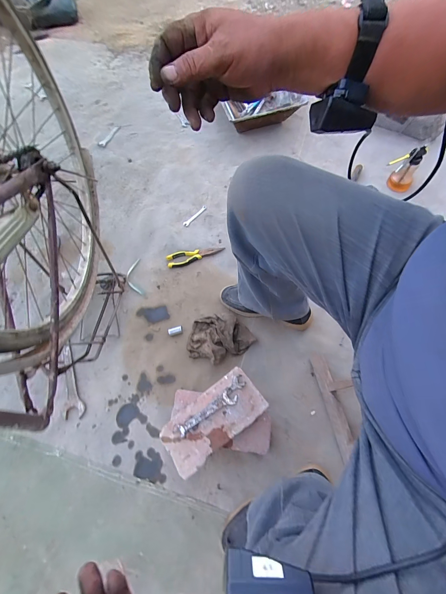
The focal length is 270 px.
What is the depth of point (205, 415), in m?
0.583
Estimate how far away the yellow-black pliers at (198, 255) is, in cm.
89.2
